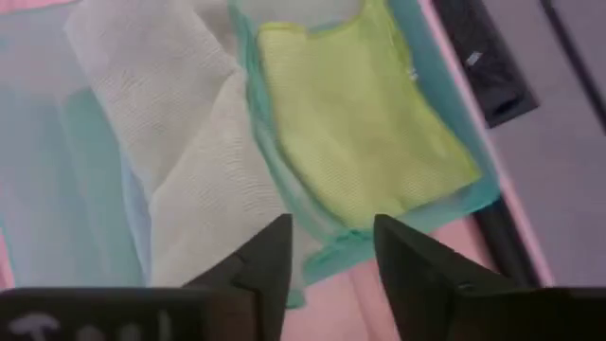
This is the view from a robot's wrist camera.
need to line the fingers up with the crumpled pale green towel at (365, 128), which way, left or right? Right
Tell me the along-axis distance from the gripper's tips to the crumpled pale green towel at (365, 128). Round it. 10 centimetres
